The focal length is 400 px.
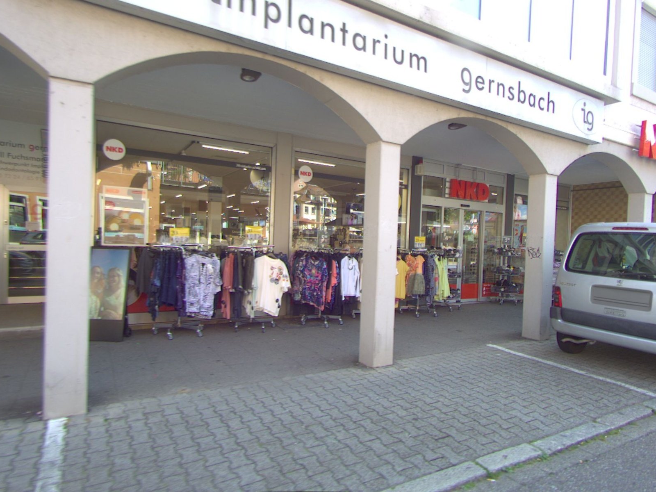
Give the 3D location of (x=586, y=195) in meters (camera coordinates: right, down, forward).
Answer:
(7.41, -1.39, 12.01)

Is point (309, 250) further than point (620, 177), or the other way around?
point (620, 177)

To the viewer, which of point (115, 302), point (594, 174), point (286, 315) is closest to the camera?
point (115, 302)

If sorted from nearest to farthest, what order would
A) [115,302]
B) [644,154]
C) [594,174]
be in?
[115,302]
[644,154]
[594,174]

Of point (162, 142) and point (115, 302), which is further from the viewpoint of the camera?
point (162, 142)

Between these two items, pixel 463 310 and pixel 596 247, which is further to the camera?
pixel 463 310

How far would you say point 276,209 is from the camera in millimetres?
7361

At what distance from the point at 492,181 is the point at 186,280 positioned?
8.29 meters

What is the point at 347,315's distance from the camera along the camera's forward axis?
7471mm

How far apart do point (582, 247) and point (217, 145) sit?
590 cm

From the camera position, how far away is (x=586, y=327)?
5318 millimetres

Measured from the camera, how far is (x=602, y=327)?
5.14m

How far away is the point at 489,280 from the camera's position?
10673 mm

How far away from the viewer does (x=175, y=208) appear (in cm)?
2638

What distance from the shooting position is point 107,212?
19.4 feet

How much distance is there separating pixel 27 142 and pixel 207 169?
4.08m

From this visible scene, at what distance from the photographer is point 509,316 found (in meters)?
8.08

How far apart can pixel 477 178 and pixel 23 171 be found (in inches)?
387

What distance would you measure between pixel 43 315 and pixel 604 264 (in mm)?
7792

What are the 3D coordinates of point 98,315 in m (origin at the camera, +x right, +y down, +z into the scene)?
(-3.13, 0.90, 5.35)

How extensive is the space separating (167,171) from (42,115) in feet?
26.4

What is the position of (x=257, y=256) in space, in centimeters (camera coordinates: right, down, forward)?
(-110, 15, 617)

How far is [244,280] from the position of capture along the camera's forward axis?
235 inches
